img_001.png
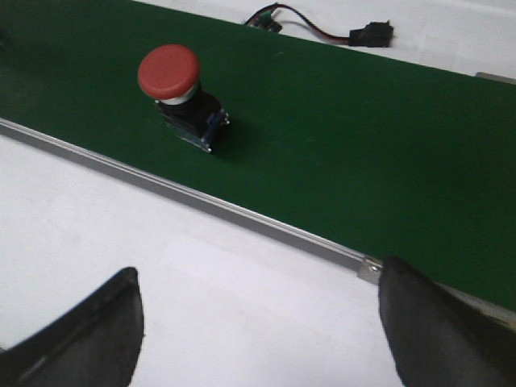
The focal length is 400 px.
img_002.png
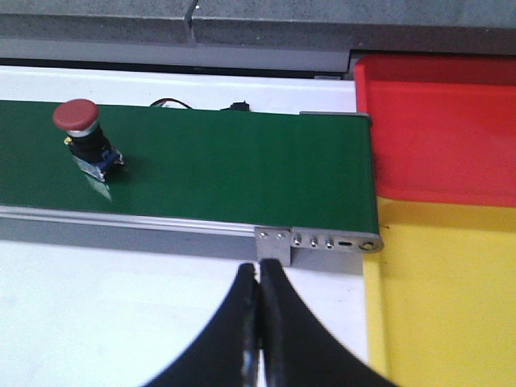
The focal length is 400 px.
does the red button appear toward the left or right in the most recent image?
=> left
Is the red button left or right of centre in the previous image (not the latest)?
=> left
